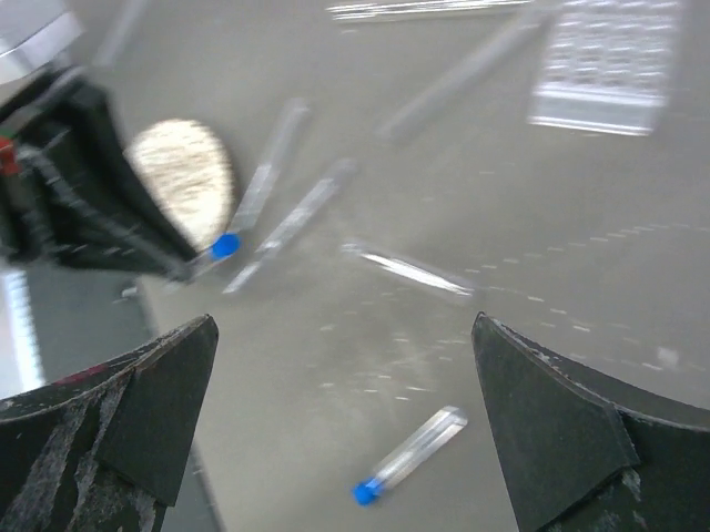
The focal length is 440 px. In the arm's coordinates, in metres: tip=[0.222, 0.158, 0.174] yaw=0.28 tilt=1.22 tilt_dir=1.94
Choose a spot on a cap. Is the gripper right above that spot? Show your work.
Cap: at (227, 243)
Going straight down, the gripper lands at: (405, 376)
Offset right in the image ~ -0.097 m
Offset up in the image ~ 0.075 m
Image right, in the arm's axes = (cos(yaw), sin(yaw)) = (cos(0.28), sin(0.28)) = (0.961, 0.276)
Image up, in the arm's axes = (-sin(yaw), cos(yaw)) = (-0.276, 0.961)
Move = offset right * image right + offset up * image up = -0.097 * (0.961, 0.276) + 0.075 * (-0.276, 0.961) = (-0.114, 0.045) m
Target = tip + move = (0.222, 0.158) + (-0.114, 0.045) = (0.108, 0.203) m
Length of the move = sqrt((-0.114)**2 + 0.045**2) = 0.123 m
Lined up (within 0.02 m)? 0.123 >= 0.02, so no
